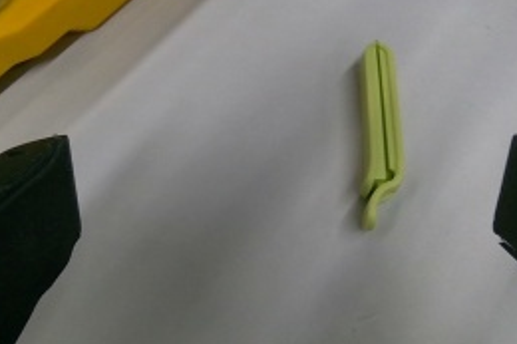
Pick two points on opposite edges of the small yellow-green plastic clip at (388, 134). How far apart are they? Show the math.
Real size ≈ 1.2 cm
Opposite edges: (363, 135), (403, 134)
Size in the image = √((403 − 363)² + (135 − 134)²) = 40 px
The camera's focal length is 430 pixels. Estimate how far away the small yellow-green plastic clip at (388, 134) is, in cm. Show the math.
Distance from the camera = focal length × real size ÷ size in the image = 430 × 1.2 ÷ 40 = 12.9 cm
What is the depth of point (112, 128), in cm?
16.1
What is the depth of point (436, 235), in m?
0.134
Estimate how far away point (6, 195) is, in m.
0.070
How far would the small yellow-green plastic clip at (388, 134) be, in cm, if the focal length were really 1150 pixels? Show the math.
Distance from the camera = focal length × real size ÷ size in the image = 1150 × 1.2 ÷ 40 = 34.5 cm
